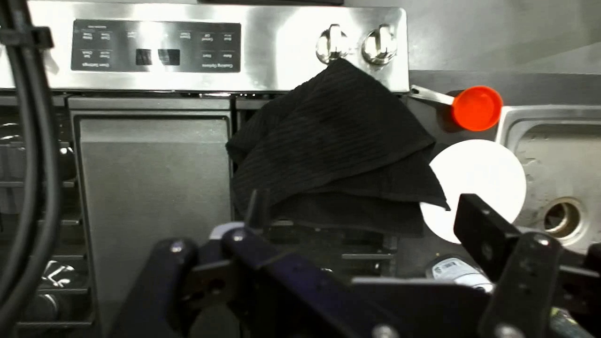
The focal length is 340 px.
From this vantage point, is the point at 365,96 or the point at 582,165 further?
the point at 582,165

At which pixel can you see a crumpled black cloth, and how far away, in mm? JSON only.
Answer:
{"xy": [329, 136], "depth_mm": 464}

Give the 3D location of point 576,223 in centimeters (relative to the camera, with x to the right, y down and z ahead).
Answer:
(47.5, 9.4, 59.4)

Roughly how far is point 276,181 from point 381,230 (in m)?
0.159

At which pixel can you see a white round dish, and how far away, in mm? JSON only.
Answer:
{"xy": [483, 182], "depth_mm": 517}

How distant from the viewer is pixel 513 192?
19.64 inches

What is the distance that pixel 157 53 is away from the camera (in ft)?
1.681

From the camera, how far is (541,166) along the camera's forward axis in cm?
59.2

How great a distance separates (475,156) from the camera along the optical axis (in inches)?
19.98

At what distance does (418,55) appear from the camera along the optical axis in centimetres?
144.9

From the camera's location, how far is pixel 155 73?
0.510 metres

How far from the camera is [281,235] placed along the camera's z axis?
553 millimetres

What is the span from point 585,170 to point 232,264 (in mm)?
711

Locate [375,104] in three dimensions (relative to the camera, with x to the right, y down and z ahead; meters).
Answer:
(0.101, -0.088, 0.467)

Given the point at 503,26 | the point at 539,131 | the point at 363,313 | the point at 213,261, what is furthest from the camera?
the point at 503,26

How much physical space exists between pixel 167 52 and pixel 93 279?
1.210 feet

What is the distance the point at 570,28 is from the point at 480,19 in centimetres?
39.1

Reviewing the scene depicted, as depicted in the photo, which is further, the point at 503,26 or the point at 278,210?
the point at 503,26

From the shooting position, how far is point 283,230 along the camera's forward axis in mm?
553

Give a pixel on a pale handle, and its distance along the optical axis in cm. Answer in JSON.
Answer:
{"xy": [432, 95], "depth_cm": 56.3}
